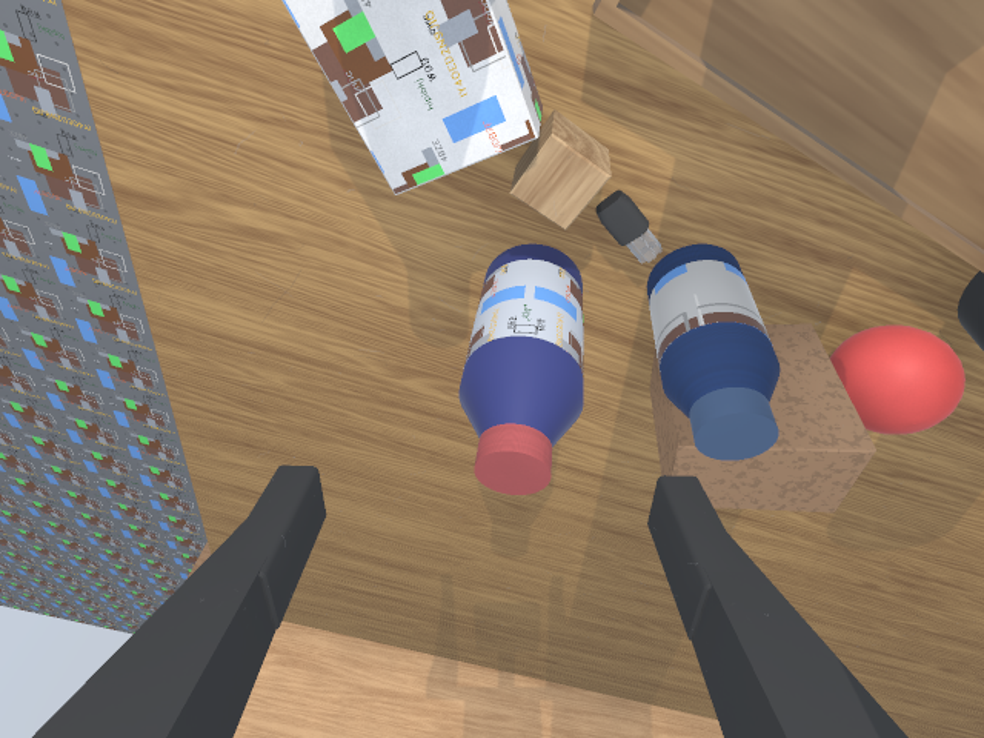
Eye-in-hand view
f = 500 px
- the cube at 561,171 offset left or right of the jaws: right 2.8cm
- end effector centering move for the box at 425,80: left 2.4cm, then up 9.1cm
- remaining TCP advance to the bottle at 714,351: 8.9cm
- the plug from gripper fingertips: 16.5cm
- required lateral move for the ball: right
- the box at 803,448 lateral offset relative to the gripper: right 13.7cm
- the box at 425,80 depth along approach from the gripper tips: 11.4cm
